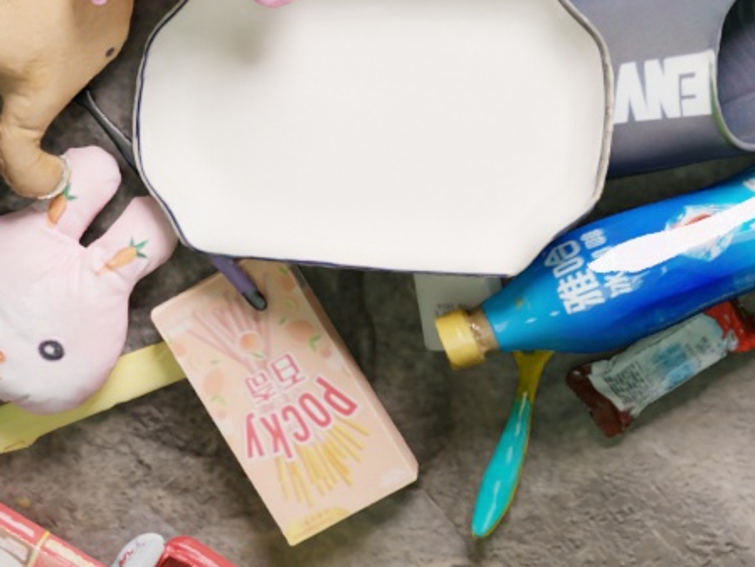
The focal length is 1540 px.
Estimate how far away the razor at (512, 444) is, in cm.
85.1
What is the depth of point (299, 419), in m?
0.867
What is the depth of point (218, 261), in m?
0.871
